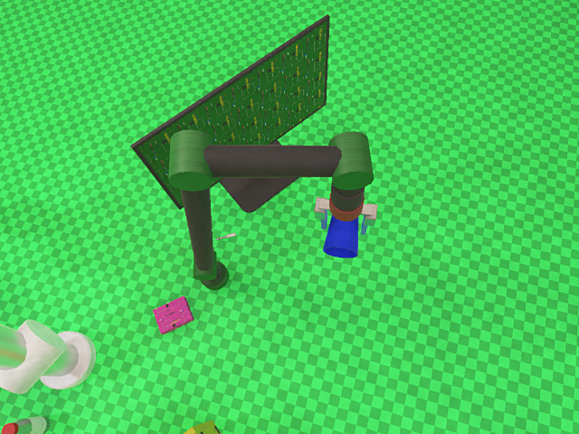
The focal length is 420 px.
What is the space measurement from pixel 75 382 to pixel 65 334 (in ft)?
0.406

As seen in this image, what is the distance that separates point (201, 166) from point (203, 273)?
0.511 m

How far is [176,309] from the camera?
1095mm

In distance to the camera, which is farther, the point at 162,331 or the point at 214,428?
the point at 162,331

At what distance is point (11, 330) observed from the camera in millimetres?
865

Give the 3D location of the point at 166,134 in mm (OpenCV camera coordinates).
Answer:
(-248, -166, 844)

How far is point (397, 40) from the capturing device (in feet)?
4.656

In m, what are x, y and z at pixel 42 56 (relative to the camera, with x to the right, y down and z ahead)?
(-0.869, -0.564, 1.479)

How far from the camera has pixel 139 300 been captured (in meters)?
1.136

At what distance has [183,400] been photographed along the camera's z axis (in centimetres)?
103.7

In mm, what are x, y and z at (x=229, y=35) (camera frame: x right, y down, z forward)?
(-210, -632, 1467)

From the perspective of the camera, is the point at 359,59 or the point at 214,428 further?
the point at 359,59

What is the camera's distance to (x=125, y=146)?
1.322 meters

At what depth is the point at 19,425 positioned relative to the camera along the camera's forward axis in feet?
3.085

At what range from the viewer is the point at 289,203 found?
1218 millimetres

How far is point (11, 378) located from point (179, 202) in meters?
0.513

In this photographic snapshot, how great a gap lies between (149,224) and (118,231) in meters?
0.090

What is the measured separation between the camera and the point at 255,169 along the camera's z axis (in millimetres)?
560

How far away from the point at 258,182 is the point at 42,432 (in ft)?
2.722

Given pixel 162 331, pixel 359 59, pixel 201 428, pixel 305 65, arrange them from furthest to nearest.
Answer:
pixel 359 59 → pixel 162 331 → pixel 305 65 → pixel 201 428

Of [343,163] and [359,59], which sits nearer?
[343,163]

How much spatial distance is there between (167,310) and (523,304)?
91.6 cm

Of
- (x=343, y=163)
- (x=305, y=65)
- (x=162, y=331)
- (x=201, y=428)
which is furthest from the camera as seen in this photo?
(x=162, y=331)
